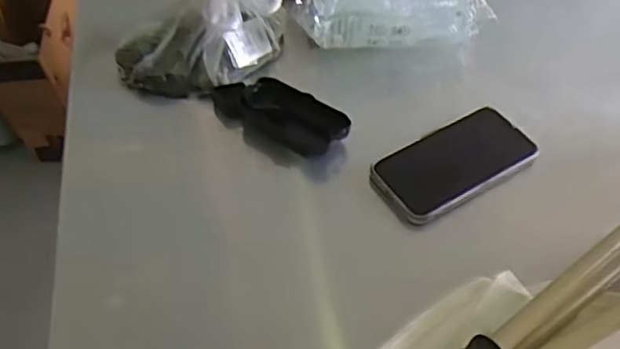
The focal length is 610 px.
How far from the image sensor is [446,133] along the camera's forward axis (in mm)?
581

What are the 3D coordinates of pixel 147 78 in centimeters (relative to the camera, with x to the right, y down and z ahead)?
(-16.5, -9.7, 61.9)

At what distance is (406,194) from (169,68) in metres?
0.271

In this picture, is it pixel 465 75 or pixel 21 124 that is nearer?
pixel 465 75

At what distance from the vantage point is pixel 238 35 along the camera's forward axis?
2.019ft

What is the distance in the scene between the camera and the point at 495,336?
379mm

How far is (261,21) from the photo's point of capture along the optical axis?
62.8 cm

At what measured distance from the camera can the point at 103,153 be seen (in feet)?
1.886

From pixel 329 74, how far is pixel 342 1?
0.090 meters

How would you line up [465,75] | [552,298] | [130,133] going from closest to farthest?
[552,298] → [130,133] → [465,75]

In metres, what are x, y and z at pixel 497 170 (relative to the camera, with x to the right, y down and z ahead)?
(0.172, -0.003, 0.557)

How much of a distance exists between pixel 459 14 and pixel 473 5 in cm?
2.4

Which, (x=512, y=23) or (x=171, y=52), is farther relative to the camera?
(x=512, y=23)

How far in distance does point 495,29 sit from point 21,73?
2.499ft

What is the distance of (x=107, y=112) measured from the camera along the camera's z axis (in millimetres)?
609

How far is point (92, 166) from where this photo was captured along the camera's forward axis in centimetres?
55.9

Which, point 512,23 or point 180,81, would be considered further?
point 512,23

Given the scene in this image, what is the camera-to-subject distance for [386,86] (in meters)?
0.677

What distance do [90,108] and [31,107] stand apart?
1.736ft

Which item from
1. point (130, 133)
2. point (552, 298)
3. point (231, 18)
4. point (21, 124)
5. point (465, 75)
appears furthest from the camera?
point (21, 124)

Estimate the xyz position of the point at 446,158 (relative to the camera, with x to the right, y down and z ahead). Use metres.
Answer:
(0.127, -0.015, 0.566)

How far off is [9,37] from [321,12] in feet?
2.113

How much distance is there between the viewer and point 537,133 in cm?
61.9
